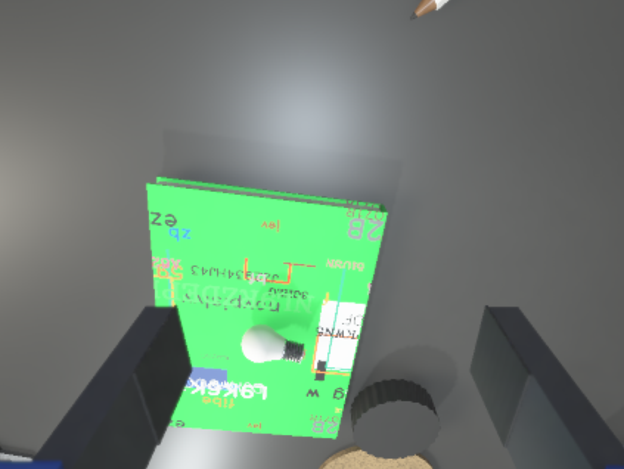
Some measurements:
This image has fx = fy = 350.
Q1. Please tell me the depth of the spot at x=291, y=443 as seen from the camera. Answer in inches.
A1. 10.9 inches.

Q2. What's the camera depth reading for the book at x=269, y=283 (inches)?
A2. 7.8 inches.

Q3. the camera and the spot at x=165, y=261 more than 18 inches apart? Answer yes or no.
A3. No.

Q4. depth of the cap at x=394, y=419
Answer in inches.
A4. 9.4 inches.

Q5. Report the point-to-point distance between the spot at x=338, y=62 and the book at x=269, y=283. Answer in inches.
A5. 4.7 inches.

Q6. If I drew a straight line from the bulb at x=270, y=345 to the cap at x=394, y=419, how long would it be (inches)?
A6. 4.3 inches.

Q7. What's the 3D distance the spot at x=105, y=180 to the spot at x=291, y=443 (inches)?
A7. 9.0 inches.

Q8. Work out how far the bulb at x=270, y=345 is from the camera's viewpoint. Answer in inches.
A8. 7.7 inches.

